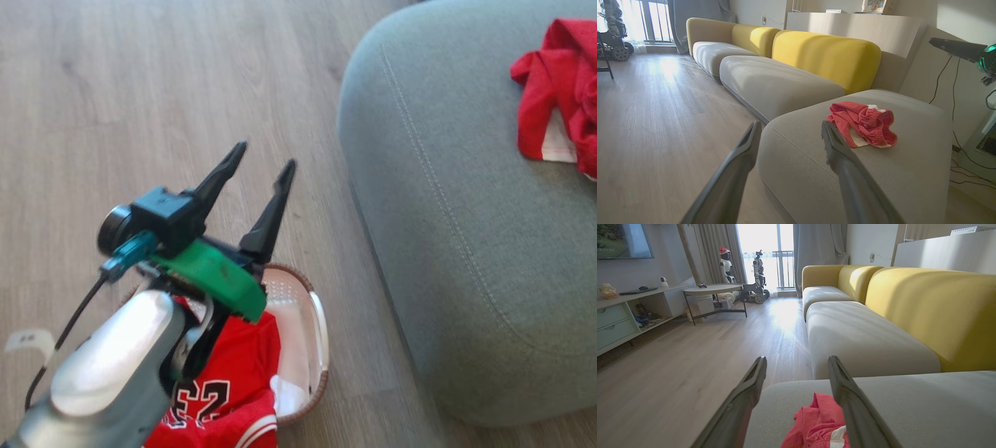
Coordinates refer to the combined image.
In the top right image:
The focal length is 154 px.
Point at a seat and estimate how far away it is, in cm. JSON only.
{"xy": [809, 168], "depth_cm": 40.7}
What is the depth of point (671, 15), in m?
2.616
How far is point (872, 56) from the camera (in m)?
1.106
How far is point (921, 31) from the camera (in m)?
1.081
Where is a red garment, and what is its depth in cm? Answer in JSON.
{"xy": [861, 124], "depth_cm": 45.0}
